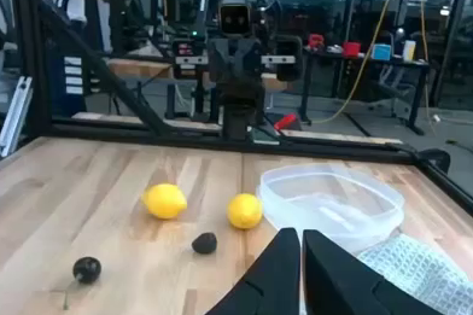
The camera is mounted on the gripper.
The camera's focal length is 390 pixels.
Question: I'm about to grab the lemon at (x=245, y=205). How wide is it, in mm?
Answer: 42

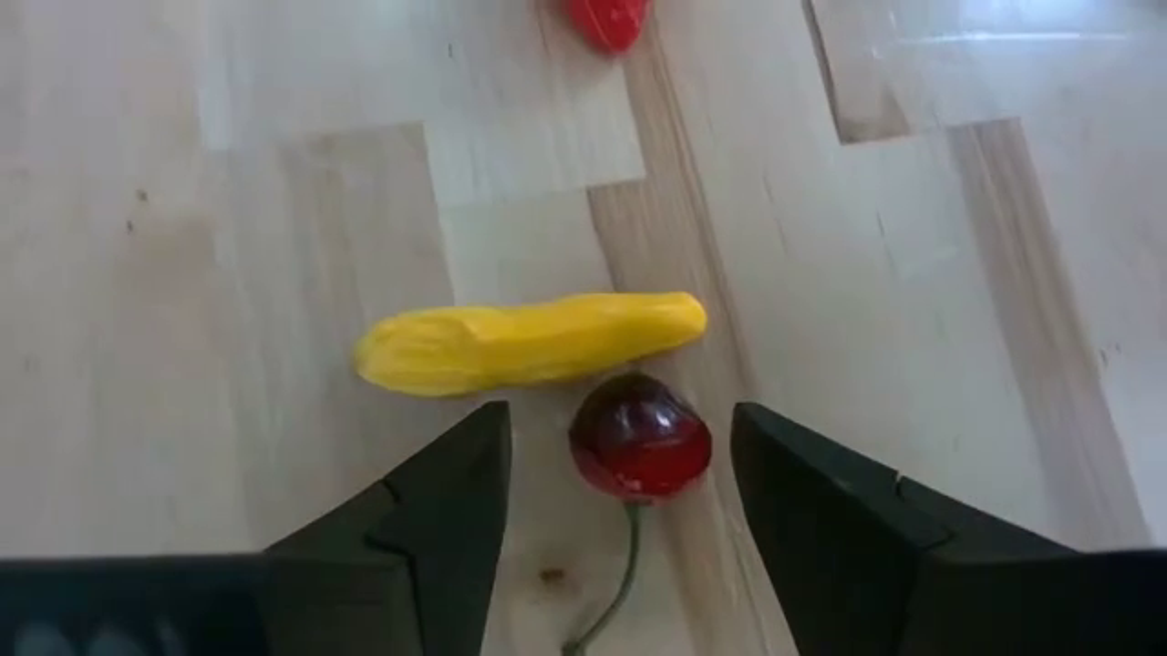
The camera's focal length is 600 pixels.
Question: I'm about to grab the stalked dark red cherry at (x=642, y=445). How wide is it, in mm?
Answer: 23

